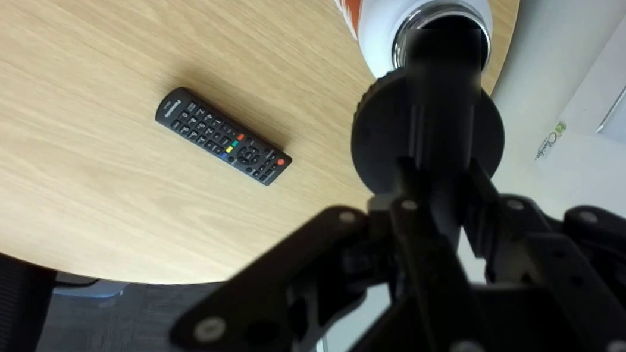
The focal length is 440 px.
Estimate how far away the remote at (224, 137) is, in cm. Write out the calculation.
True size ≈ 15.6 cm
Opposite edges: (163, 99), (281, 172)
Size in the image = √((281 - 163)² + (172 - 99)²) = 139 px
Distance = focal length × true size / size in the image = 440 × 15.6 / 139 = 49.4 cm
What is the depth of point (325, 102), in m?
0.524
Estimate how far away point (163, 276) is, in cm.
62.0
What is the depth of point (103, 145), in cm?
50.1
